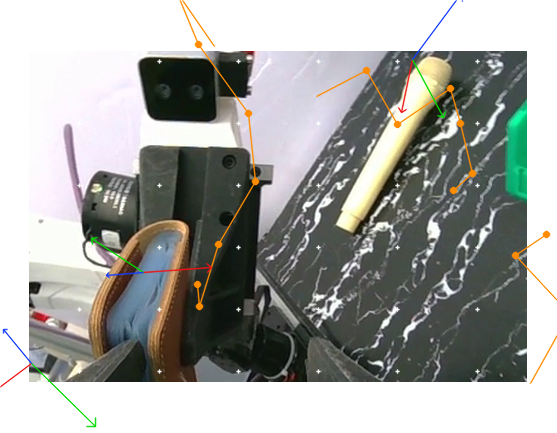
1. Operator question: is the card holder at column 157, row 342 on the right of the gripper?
no
